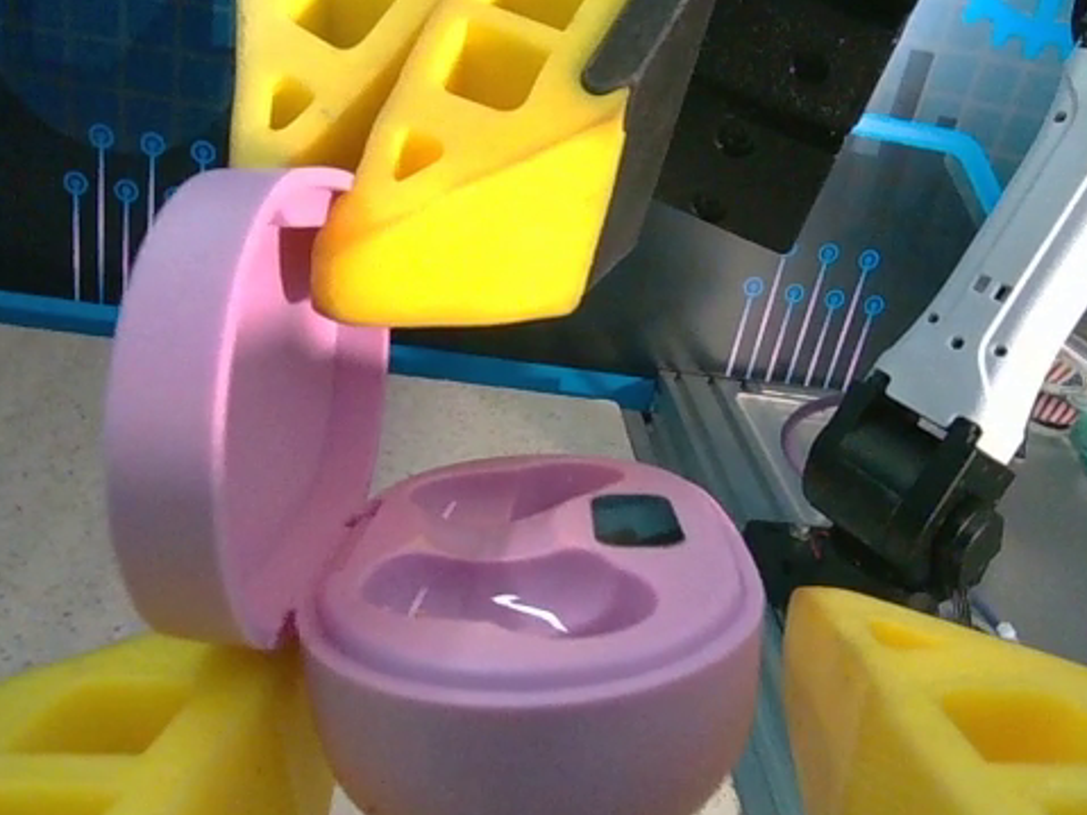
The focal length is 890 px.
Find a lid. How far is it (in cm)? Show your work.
Pixel: (243, 409)
Endpoints: (223, 642), (266, 172)
Size in the image = √((266 - 223)² + (642 - 172)²) = 472 px
Real size ≈ 3.7 cm
Depth = focal length × real size / size in the image = 890 × 3.7 / 472 = 7.0 cm
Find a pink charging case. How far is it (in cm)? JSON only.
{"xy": [541, 743], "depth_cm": 6.0}
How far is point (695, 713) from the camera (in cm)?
6.4
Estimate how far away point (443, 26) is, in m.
0.099
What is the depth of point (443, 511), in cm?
8.6
